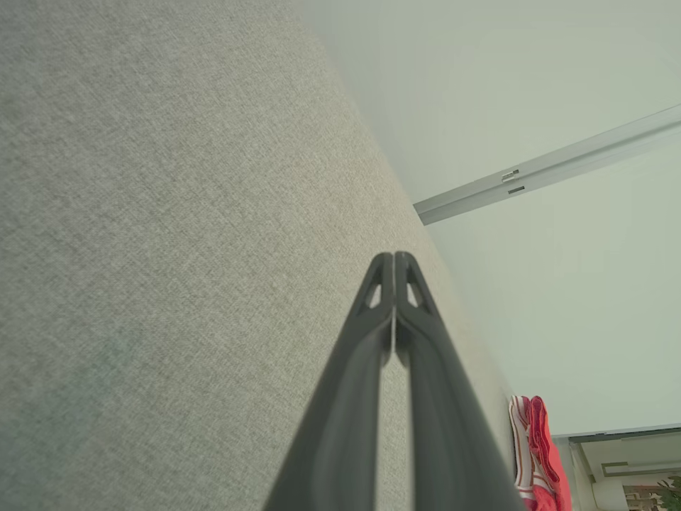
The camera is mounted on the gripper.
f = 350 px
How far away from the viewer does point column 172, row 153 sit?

approx. 173 millimetres

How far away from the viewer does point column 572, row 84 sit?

approx. 501 millimetres

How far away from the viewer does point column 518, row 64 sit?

approx. 514 millimetres

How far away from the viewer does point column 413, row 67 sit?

approx. 578 millimetres

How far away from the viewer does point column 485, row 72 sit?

approx. 541 millimetres

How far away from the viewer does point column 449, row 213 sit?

approx. 736 millimetres

